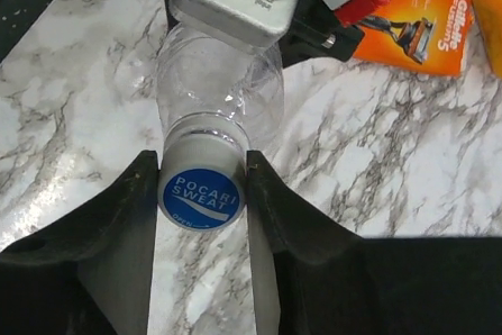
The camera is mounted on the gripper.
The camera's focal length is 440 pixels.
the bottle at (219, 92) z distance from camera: 16.3 cm
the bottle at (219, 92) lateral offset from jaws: right 0.6 cm
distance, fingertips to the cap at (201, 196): 1.7 cm
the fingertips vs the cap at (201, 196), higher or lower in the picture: higher
